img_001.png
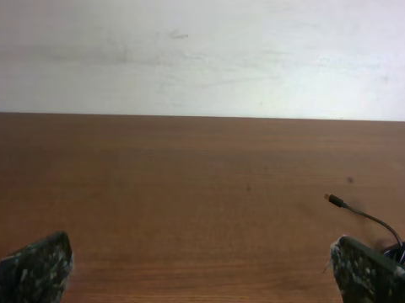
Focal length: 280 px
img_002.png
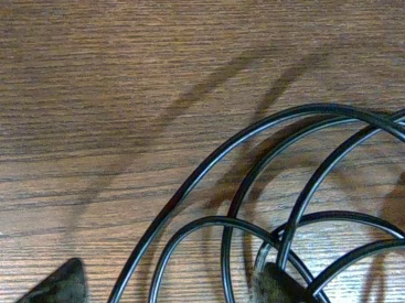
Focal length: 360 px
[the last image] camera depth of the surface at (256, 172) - 14 centimeters.
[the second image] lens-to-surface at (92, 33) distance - 12 centimeters.
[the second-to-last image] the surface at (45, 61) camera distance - 57 centimeters.
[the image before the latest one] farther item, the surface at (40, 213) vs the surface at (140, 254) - The surface at (40, 213).
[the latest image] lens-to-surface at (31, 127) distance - 12 centimeters.
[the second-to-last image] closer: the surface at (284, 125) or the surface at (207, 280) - The surface at (207, 280).
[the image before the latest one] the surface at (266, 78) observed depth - 59 centimeters.
